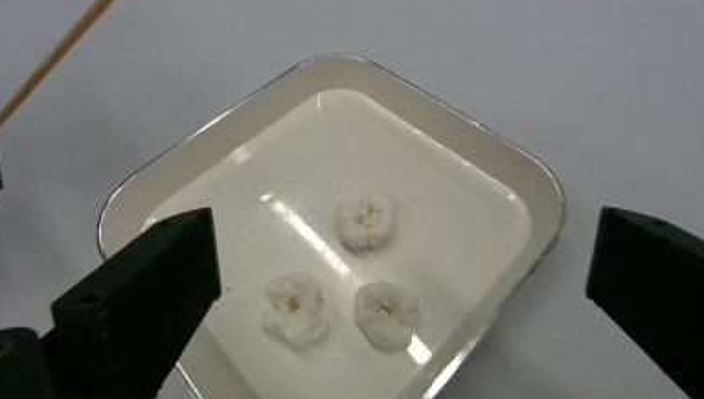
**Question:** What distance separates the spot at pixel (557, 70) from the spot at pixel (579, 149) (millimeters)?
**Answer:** Approximately 57mm.

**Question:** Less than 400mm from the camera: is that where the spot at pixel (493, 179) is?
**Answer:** yes

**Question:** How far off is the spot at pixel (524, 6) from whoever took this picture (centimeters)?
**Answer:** 25.3cm from the camera.

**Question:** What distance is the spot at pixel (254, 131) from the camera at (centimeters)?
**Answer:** About 20.8cm from the camera.

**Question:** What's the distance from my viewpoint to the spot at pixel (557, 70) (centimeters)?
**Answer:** Depth: 21.6cm.

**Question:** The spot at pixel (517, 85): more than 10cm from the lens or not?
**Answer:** yes

